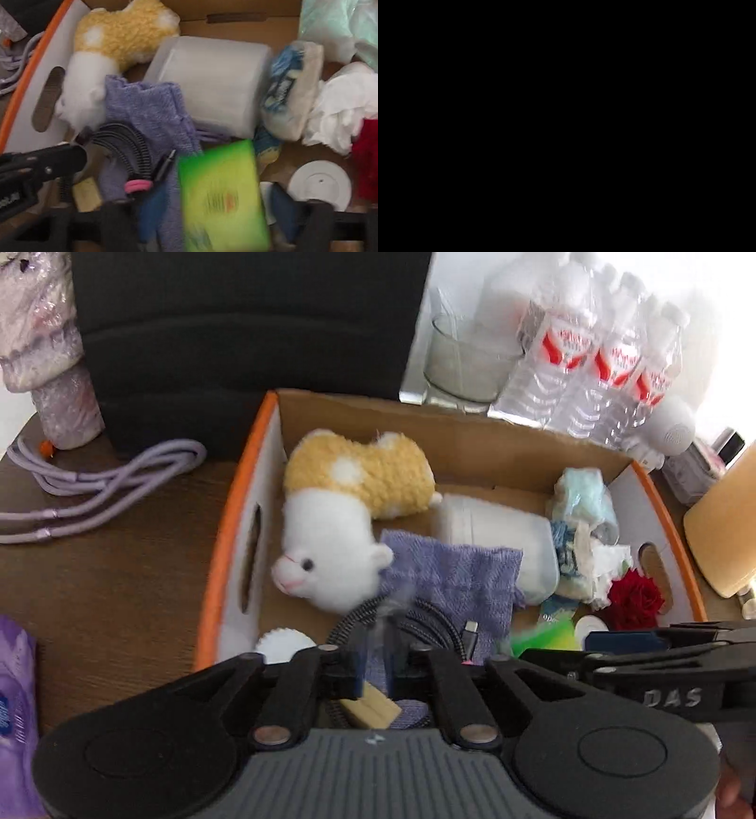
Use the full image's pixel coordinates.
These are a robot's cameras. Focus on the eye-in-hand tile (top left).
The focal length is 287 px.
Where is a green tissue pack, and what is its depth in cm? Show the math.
Pixel: (223, 200)
Opposite edges: (180, 210), (260, 195)
Span in the image = sqrt((260 - 180)**2 + (210 - 195)**2) = 81 px
Actual span ~ 3.9 cm
Distance from the camera = focal length * actual span / span in the image = 287 * 3.9 / 81 = 13.8 cm
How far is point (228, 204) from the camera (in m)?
0.130
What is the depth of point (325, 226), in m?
0.076
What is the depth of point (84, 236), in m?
0.078
